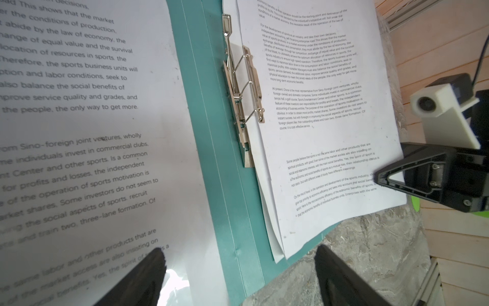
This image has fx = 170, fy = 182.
best vertical move in the frame to get closer to the teal folder: down
The gripper backs away from the teal folder by moving to the left.
The answer for where the metal spine clip is vertically in the image relative to the teal folder is up.
